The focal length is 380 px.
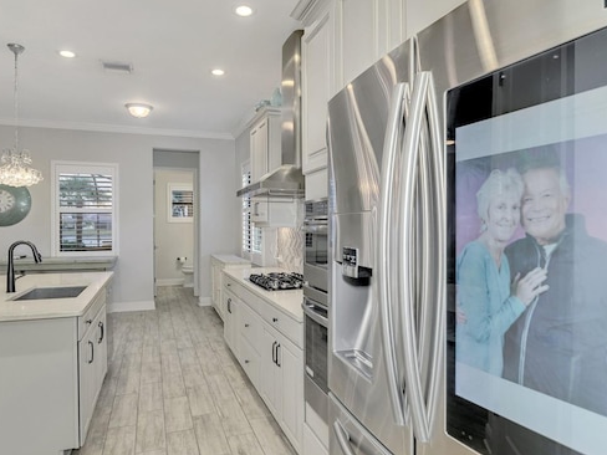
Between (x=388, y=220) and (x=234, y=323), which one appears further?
(x=234, y=323)

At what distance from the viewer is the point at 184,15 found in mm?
2642

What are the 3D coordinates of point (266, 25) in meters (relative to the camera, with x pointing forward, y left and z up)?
(2.82, 0.28, 1.50)

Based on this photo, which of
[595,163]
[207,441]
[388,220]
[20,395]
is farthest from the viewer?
[207,441]

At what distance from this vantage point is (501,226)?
764 mm

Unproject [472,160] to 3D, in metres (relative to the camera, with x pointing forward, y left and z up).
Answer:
(0.81, -0.35, 0.14)

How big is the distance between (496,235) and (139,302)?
6.11 meters

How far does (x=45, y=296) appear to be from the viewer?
9.43 feet

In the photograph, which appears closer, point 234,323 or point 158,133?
point 234,323

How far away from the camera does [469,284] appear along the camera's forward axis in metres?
0.83

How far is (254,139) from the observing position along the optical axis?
13.8 ft

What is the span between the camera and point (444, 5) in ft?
3.79

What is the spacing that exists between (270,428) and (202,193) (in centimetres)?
444

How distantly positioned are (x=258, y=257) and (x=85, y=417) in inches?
119

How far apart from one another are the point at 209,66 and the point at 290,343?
2673mm

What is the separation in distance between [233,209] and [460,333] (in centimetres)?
590

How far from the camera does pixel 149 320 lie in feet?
17.8

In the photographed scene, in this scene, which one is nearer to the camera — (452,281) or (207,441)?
(452,281)

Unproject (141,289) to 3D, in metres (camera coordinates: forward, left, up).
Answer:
(5.98, 2.59, -0.98)

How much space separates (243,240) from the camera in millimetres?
6085

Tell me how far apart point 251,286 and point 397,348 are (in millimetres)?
2295

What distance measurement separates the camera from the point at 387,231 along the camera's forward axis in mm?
948

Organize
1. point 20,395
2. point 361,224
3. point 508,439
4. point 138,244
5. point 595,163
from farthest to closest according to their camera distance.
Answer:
1. point 138,244
2. point 20,395
3. point 361,224
4. point 508,439
5. point 595,163
